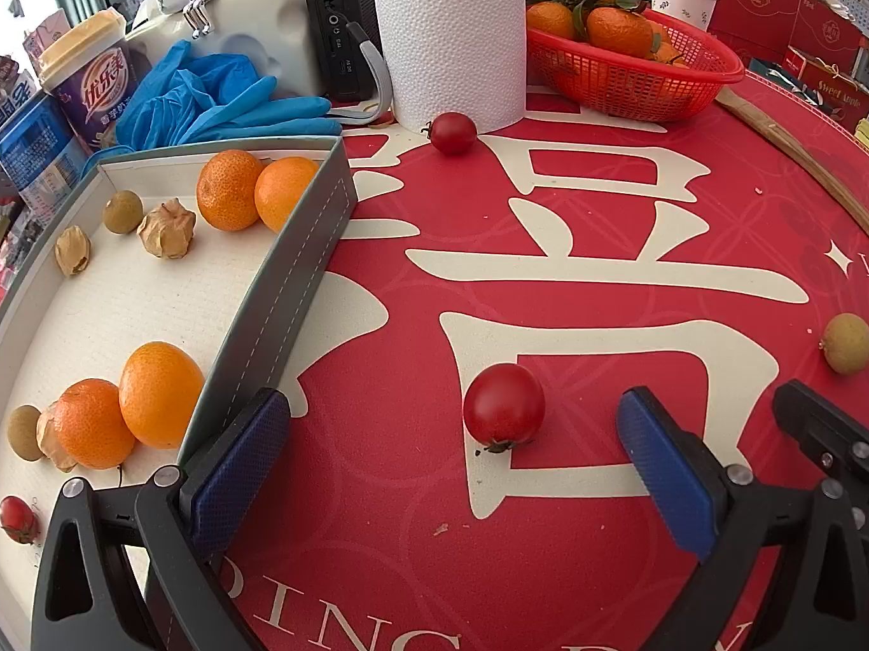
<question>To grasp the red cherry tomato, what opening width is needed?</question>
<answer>Side to side, the width of the red cherry tomato is about 0.023 meters.</answer>
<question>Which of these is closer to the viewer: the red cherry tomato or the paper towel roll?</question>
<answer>When the red cherry tomato and the paper towel roll are compared by distance to the camera, the closer is the red cherry tomato.</answer>
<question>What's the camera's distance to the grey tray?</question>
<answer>Measured from the camera, the grey tray is 0.133 meters away.</answer>
